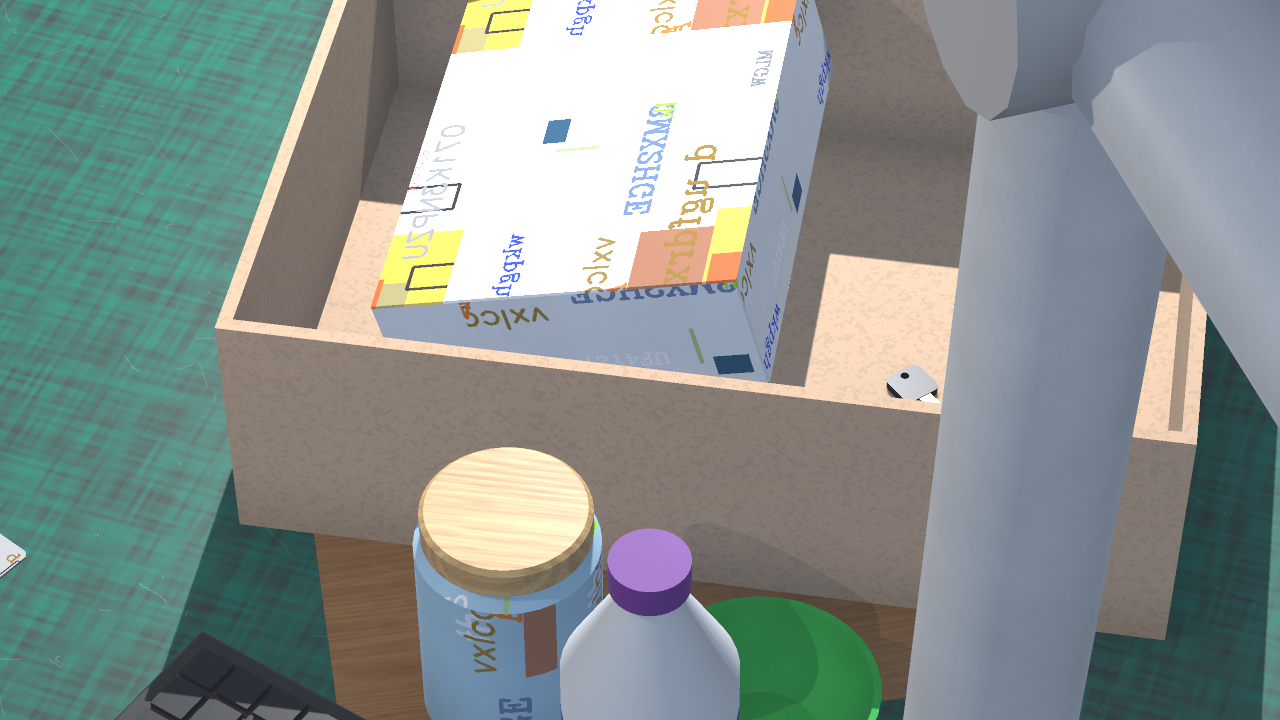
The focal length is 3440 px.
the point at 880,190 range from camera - 1.6 meters
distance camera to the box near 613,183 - 1.5 meters
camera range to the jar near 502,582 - 1.3 meters
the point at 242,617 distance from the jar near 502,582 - 0.2 meters
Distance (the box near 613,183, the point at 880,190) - 0.2 meters
